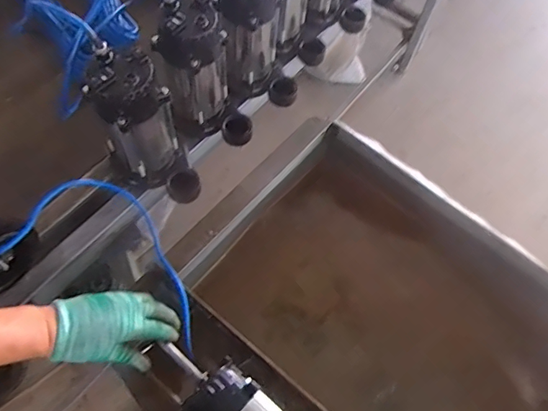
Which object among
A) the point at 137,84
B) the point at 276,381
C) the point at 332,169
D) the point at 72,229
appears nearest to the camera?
the point at 137,84

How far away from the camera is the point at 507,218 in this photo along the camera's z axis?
1755 mm

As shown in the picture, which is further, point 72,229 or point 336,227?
point 336,227

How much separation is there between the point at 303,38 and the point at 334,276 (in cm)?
51.7

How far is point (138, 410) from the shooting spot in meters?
1.322

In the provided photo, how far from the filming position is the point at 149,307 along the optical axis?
0.605 m

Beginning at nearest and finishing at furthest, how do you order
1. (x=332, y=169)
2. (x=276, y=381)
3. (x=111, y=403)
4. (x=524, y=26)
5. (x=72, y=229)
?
(x=276, y=381), (x=72, y=229), (x=332, y=169), (x=111, y=403), (x=524, y=26)

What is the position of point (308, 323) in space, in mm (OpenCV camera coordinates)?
(71, 243, 934)

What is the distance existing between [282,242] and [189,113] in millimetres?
322

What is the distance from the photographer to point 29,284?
0.703 metres

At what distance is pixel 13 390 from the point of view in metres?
1.342

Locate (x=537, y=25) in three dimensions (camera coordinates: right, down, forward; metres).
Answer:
(1.213, -0.829, 2.032)

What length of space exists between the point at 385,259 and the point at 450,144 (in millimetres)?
1107

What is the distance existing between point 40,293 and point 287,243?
0.456 metres

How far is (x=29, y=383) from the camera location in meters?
1.365

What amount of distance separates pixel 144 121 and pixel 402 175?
19.52 inches

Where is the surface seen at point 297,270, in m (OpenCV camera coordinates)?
(0.050, 0.137, 0.952)

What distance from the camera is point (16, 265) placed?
2.284ft

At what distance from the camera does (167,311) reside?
625 mm

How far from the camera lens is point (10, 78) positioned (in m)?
0.883

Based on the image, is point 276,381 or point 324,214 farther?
point 324,214

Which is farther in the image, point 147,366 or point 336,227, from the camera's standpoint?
point 336,227

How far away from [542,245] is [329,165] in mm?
1261
